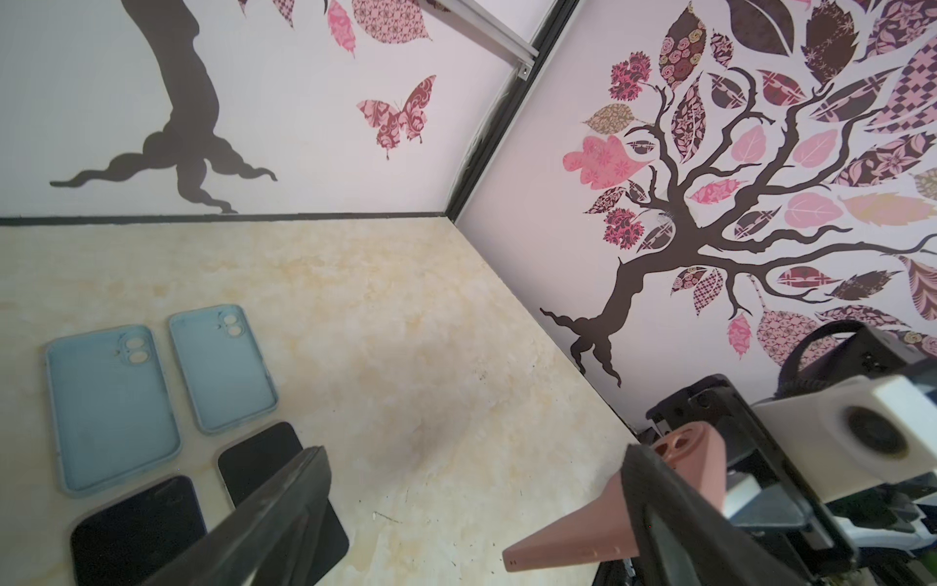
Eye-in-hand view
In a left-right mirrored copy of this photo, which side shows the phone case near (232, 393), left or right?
right
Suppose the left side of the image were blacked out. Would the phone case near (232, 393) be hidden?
yes
